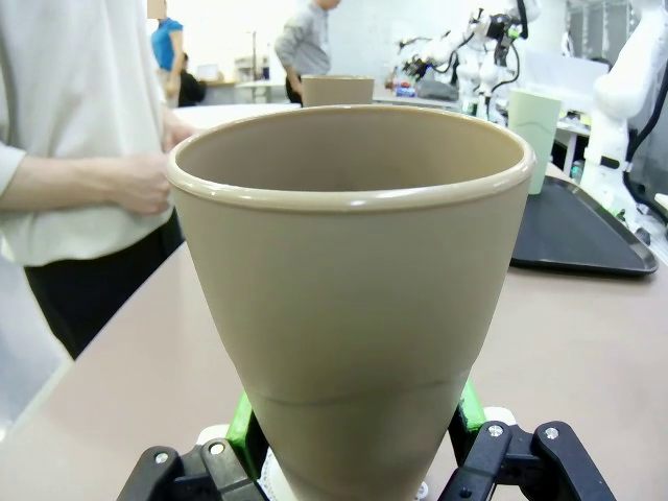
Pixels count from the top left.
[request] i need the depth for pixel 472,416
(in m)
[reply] 0.102 m
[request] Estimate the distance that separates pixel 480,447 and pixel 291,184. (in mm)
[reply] 93 mm
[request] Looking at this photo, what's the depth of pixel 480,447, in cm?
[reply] 8.4 cm
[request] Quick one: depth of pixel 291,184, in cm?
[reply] 11.7 cm
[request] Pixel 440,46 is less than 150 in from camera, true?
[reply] Yep
